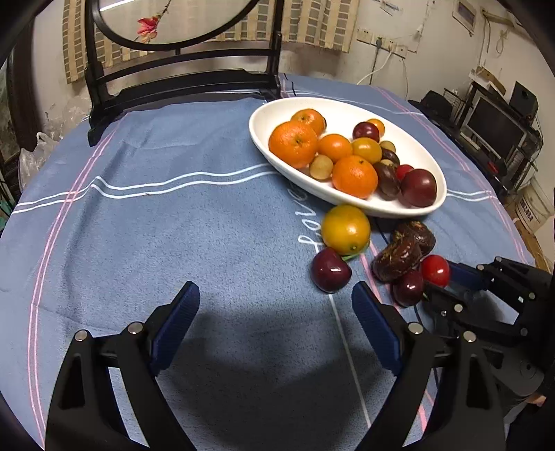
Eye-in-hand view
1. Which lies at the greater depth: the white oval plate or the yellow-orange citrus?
The white oval plate.
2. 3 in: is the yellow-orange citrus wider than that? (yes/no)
No.
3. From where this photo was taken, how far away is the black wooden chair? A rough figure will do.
11 in.
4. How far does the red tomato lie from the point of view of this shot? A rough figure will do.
5 in.
